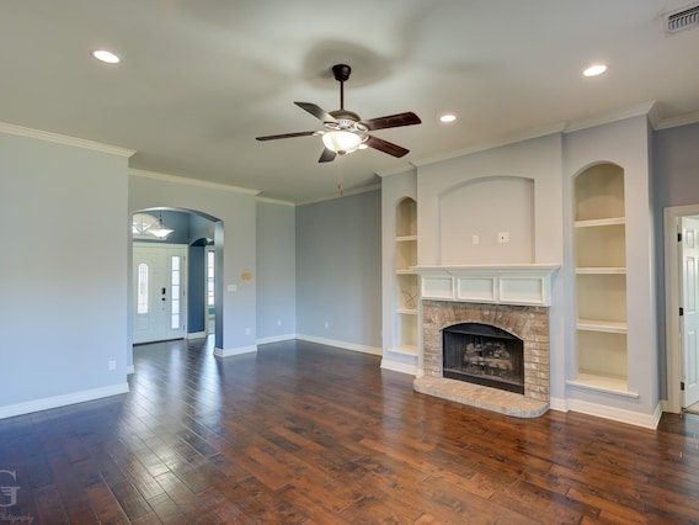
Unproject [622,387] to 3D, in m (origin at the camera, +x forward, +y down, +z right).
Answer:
(3.81, 1.30, 2.85)

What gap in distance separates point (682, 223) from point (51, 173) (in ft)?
23.7

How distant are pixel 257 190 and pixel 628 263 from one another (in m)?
6.06

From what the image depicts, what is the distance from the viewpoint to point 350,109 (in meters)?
3.69

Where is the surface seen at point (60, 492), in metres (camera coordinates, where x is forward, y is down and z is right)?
(2.75, 1.63, -2.05)

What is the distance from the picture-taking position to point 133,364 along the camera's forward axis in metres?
6.56

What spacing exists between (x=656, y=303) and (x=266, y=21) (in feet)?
15.1

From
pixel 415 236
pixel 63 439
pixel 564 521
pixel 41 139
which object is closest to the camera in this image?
pixel 564 521

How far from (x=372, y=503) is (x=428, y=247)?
11.6 feet

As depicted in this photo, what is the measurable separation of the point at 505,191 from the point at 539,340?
1.86 meters

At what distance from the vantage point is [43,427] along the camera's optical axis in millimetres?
3930

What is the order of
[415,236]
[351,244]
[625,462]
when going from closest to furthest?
1. [625,462]
2. [415,236]
3. [351,244]

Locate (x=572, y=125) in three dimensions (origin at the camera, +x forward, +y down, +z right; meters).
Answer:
(4.02, -1.50, 2.45)

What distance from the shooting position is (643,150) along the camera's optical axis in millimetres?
3644

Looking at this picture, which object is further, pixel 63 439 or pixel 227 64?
pixel 63 439

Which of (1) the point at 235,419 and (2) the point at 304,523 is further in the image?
(1) the point at 235,419

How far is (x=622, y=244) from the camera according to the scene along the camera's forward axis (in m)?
4.21

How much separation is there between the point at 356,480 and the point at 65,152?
16.0ft

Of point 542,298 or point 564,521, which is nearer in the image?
point 564,521

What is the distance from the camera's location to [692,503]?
2409mm

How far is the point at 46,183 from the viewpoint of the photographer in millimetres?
4490

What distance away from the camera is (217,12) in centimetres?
237

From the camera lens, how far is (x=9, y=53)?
2.85 metres
